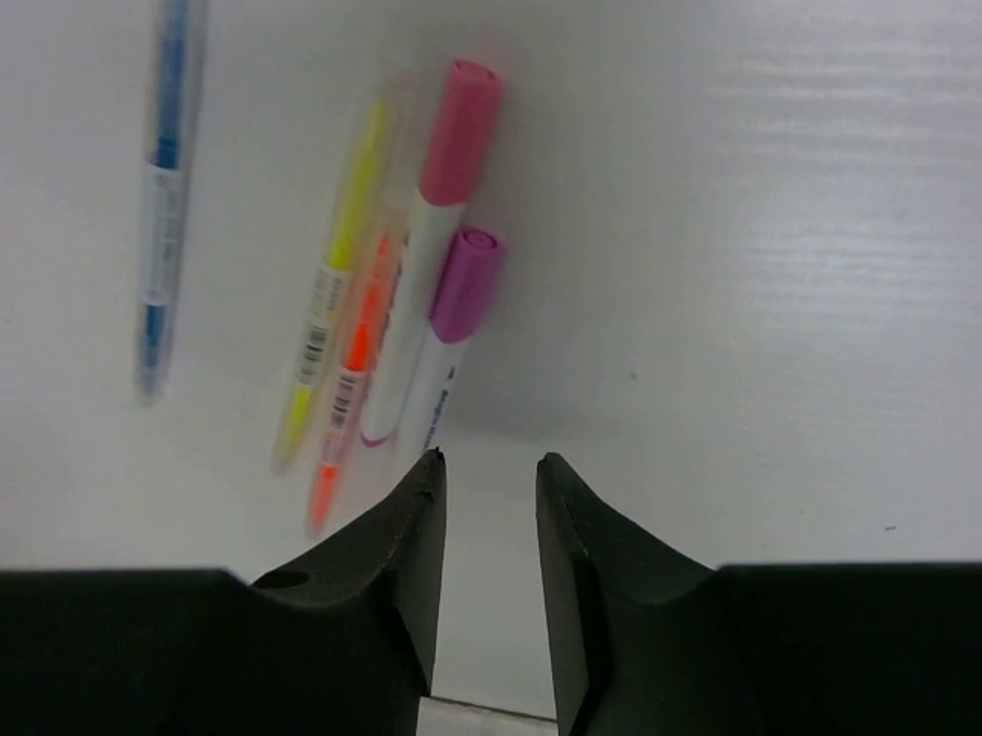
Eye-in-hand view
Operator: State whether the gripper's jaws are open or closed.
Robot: Open
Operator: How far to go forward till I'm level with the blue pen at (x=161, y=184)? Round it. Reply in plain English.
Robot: Looks like 6 centimetres.
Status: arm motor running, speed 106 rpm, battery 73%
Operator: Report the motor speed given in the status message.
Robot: 106 rpm
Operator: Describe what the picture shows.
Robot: Several colourful pens and markers lie on a pale surface, with the two dark jaws of a gripper at the bottom of the view.
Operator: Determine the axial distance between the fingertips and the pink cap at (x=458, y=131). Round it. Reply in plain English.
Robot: Something like 5 centimetres.
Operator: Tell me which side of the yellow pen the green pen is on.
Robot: There is no green pen in view; the pen to the left of the yellow one is blue.
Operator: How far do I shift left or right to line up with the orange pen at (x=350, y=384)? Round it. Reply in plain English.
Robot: Approximately 4 centimetres to the left.
